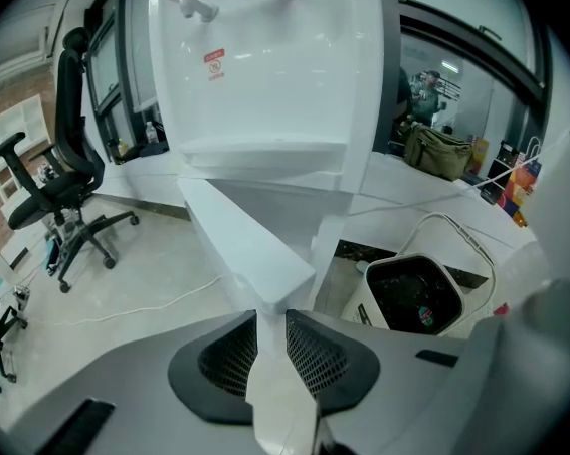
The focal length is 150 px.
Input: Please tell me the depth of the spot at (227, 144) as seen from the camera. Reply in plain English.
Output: Along the camera's viewing axis, the spot at (227, 144) is 0.152 metres out.
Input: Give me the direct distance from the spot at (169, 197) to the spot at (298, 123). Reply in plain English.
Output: A straight line from the spot at (169, 197) to the spot at (298, 123) would be 0.874 metres long.
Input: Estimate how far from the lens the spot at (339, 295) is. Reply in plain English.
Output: From the viewpoint of this photo, the spot at (339, 295) is 0.487 metres away.
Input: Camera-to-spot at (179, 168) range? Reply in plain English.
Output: The camera depth at the spot at (179, 168) is 0.218 metres.
